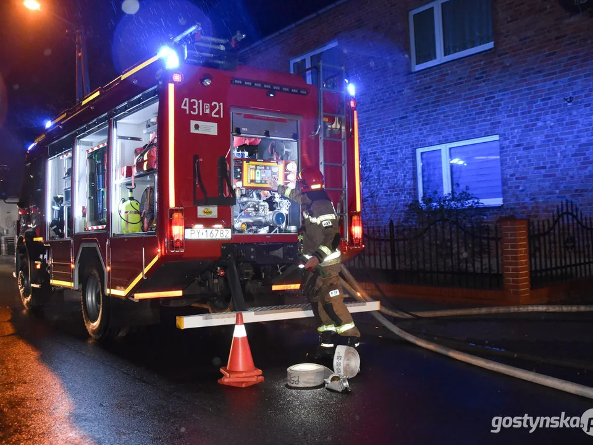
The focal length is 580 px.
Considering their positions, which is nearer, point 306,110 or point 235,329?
point 235,329

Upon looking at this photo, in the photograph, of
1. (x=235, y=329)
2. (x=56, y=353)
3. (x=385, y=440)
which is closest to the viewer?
(x=385, y=440)

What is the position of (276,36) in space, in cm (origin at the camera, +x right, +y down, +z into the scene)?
(-57, -530, 1643)

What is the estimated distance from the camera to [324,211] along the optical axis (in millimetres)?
6103

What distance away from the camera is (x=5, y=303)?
1192 centimetres

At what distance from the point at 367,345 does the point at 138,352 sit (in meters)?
2.70

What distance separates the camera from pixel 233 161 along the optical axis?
6.83 m

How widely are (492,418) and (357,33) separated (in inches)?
451

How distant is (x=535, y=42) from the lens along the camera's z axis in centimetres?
1075

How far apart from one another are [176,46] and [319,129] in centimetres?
198

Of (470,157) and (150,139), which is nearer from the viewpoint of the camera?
(150,139)

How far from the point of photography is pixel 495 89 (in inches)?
448

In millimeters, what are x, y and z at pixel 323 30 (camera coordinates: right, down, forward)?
(702, -4917, 14826)

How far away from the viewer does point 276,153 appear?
7293mm

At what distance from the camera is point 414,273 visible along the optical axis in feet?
33.4

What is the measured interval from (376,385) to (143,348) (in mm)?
3141

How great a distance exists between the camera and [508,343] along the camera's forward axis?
20.6ft

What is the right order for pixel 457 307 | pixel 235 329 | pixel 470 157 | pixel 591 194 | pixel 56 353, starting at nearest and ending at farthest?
pixel 235 329, pixel 56 353, pixel 457 307, pixel 591 194, pixel 470 157

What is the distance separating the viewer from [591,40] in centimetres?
1005

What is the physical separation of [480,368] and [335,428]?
2.13 meters

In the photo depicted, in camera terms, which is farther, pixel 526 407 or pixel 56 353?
pixel 56 353

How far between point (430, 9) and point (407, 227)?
5.16 metres

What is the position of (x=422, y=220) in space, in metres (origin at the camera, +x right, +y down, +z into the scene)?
(2.41, -0.03, 11.14)
